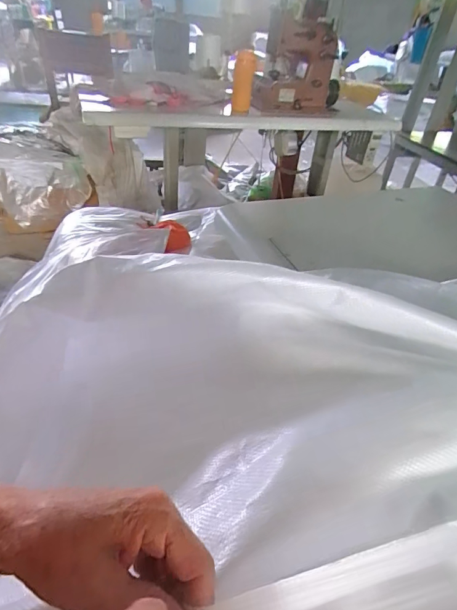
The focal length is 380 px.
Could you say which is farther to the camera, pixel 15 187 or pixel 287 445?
pixel 15 187

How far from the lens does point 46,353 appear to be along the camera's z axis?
0.529 meters

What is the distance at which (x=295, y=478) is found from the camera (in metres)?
0.255

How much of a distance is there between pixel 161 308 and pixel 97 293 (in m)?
0.069

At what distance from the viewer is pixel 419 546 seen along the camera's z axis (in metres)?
0.224

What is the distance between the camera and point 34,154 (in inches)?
60.52

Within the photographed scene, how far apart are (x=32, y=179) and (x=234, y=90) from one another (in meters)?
0.931

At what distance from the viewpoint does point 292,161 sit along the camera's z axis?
1757mm

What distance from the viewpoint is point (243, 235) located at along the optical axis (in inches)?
27.08

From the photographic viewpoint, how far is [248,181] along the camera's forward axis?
7.472 feet

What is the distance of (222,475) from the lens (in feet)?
0.960

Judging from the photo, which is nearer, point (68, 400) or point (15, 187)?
point (68, 400)

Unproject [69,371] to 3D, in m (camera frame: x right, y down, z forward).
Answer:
(-0.227, 0.095, 0.547)

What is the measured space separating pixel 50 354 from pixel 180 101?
996mm

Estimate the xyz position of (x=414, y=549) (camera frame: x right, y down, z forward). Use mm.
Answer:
(109, 143, 224)

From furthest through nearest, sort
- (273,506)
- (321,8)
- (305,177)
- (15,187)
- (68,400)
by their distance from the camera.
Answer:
(305,177) → (15,187) → (321,8) → (68,400) → (273,506)

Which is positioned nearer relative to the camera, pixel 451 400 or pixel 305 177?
pixel 451 400

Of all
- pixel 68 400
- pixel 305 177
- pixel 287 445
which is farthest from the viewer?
pixel 305 177

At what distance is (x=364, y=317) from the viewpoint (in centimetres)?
34.9

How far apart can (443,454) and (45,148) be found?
1.777 metres

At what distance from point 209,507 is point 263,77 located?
1.436 metres

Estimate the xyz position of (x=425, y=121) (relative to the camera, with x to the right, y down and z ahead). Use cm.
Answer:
(89.7, -83.1, 174.2)

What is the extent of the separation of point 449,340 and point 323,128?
4.254 feet
